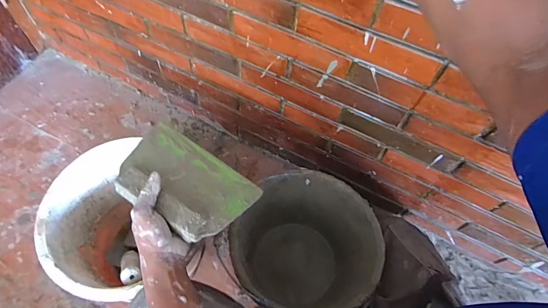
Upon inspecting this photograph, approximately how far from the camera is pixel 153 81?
97.5 cm

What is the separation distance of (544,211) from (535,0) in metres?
0.147

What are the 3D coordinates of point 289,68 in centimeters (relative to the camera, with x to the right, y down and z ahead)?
(2.9, -16.8, 69.4)

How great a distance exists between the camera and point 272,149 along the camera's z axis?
95.0 cm

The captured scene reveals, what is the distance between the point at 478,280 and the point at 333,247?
37.3 centimetres

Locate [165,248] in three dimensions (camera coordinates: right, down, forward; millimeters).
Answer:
(-142, 125, 445)

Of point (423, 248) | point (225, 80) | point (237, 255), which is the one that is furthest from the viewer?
point (225, 80)

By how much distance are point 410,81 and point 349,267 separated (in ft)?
1.290

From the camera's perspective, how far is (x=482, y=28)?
27.6cm

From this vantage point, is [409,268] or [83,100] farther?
[83,100]

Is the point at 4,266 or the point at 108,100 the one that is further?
the point at 108,100

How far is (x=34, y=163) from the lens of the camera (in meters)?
0.899

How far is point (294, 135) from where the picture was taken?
855 mm

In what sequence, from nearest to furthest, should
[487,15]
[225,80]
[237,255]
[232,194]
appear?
[487,15]
[232,194]
[237,255]
[225,80]

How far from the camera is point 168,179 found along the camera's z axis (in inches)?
19.93

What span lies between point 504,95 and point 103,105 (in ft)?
3.300

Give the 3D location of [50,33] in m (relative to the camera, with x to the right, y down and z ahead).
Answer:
(-0.669, -0.358, 1.036)

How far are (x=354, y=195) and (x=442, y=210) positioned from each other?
0.241 m

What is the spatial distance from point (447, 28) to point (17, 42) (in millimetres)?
1151

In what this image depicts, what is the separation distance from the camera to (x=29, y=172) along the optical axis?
885mm

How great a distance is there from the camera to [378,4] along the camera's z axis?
515 millimetres

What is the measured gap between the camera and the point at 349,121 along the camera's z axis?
0.728 meters

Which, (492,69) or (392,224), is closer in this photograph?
(492,69)
